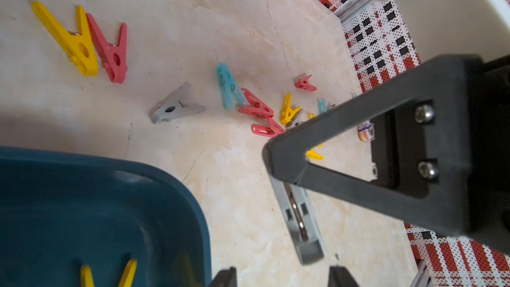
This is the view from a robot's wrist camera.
Toward the light blue clothespin at (232,93), the yellow clothespin at (76,43) must move in the image in this vertical direction: down.
toward the yellow clothespin at (76,43), the camera-relative depth direction for the light blue clothespin at (232,93): closer
compared to the yellow clothespin at (76,43), the light blue clothespin at (232,93) is more to the right in this shot.
